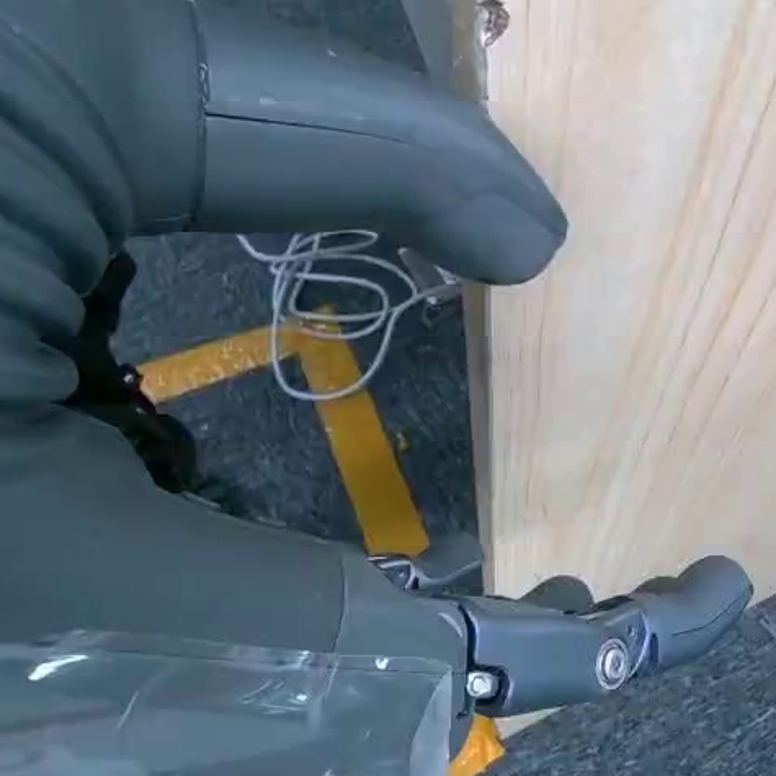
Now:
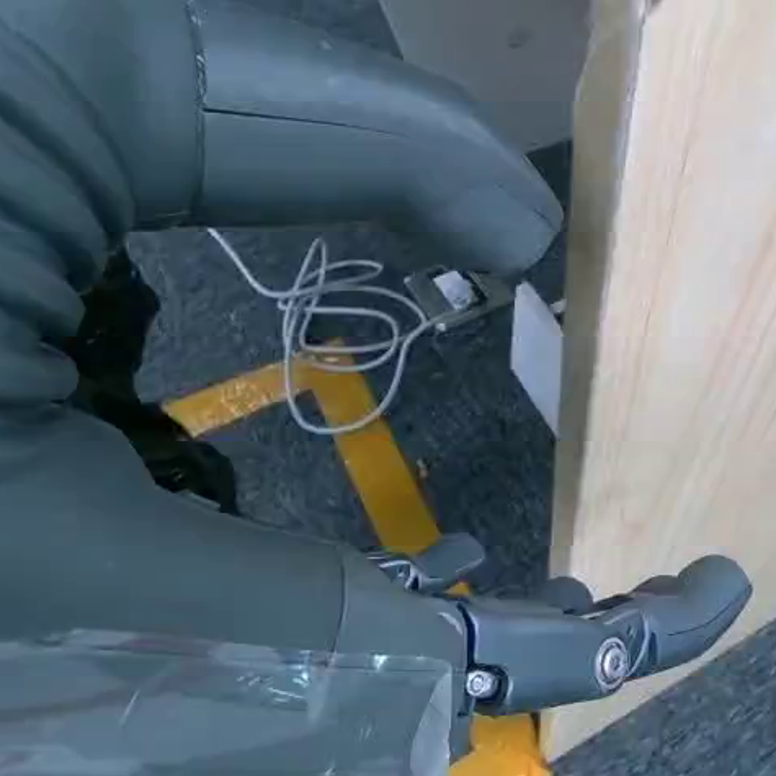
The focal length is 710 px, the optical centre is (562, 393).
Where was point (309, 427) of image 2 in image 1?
[293, 392]
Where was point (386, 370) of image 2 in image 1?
[373, 340]
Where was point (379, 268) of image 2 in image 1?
[375, 237]
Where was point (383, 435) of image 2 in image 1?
[365, 405]
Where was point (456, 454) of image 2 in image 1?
[436, 429]
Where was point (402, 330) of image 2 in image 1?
[392, 302]
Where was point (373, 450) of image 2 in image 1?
[354, 420]
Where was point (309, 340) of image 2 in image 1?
[299, 306]
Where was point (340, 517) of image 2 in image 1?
[317, 484]
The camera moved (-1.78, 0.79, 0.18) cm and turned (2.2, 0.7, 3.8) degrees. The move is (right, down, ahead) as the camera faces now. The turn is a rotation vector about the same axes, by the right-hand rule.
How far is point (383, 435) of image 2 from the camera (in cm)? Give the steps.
Match in image 1: (365, 405)
Lens distortion: small
Corrected for the turn = (365, 405) rotated by (-2.2, -0.7, -3.8) degrees = (357, 446)
Disparity in x = 357 - 383 = -26 px
Pixels from centre = 357 - 562 = -205 px
Depth = (focal length * move right - pixels from centre * move ahead) / disparity = (710 * (-1.78) - (-205) * 0.18) / (-26) = (-1263.8 - (-36.9)) / (-26) = -1226.9 / (-26) = 47.2 cm
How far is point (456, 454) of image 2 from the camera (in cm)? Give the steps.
Match in image 1: (436, 429)
Lens distortion: small
Corrected for the turn = (436, 429) rotated by (-2.2, -0.7, -3.8) degrees = (430, 465)
Disparity in x = 430 - 456 = -26 px
Pixels from centre = 430 - 562 = -132 px
Depth = (focal length * move right - pixels from centre * move ahead) / disparity = (710 * (-1.78) - (-132) * 0.18) / (-26) = (-1263.8 - (-23.76)) / (-26) = -1240.04 / (-26) = 47.7 cm
